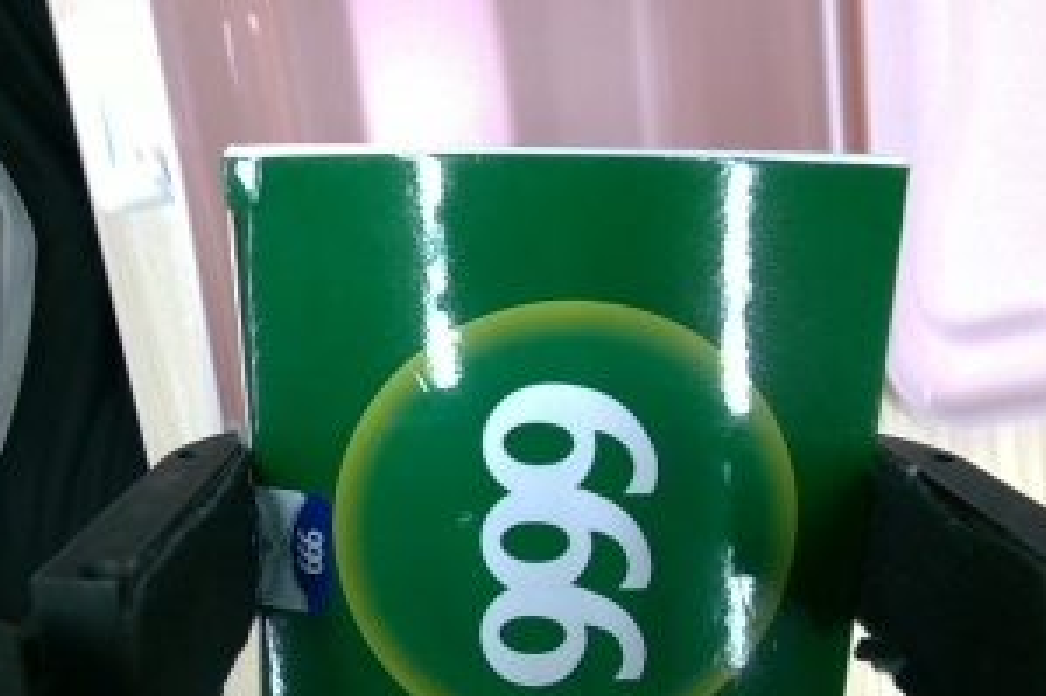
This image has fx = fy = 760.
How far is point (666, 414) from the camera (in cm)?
8.4
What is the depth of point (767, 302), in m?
0.081
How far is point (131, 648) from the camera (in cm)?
6.5
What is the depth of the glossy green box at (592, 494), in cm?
8.7
